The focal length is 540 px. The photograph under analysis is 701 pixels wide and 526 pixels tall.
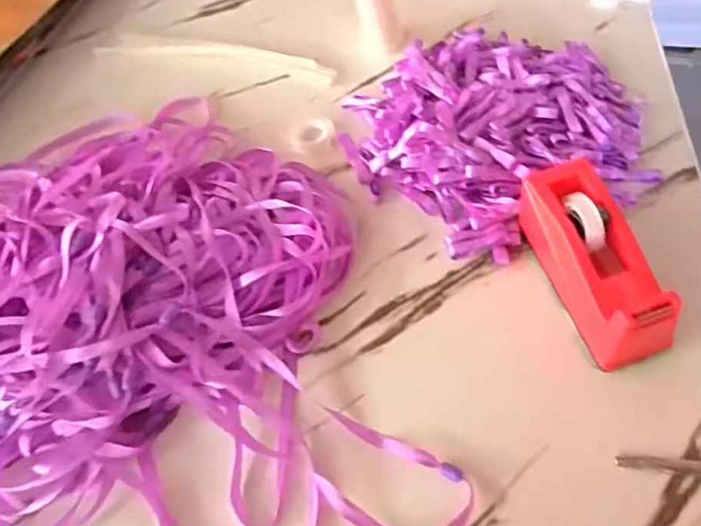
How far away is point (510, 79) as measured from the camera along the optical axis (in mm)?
531

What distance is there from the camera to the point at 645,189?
466mm

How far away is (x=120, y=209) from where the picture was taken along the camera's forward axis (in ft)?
1.607

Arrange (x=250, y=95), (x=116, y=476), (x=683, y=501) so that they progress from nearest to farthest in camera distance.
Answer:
(x=683, y=501) < (x=116, y=476) < (x=250, y=95)

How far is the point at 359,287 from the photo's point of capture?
18.41 inches

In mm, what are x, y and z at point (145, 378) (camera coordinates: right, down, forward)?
(-139, 77, 418)

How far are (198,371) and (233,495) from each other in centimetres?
8.6

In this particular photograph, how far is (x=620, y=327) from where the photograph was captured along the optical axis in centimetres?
34.9

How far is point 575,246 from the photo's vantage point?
1.264 feet

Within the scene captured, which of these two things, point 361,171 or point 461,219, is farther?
point 361,171

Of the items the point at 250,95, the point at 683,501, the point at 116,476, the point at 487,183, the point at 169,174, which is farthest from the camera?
the point at 250,95

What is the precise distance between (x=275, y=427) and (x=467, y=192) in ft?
0.803

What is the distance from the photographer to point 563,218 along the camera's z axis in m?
0.393

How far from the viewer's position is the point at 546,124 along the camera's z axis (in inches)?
19.42

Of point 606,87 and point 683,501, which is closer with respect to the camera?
point 683,501

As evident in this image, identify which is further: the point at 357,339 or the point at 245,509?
the point at 357,339

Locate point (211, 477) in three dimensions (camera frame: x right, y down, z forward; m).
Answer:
(-0.089, 0.142, 0.406)

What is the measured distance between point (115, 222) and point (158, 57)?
0.726 ft

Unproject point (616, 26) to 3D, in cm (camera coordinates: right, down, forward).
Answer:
(33.0, -29.3, 60.1)

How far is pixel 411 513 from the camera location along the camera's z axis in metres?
0.371

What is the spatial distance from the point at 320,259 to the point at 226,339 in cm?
9.1

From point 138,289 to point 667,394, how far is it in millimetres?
407

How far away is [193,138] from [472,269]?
33.0 centimetres
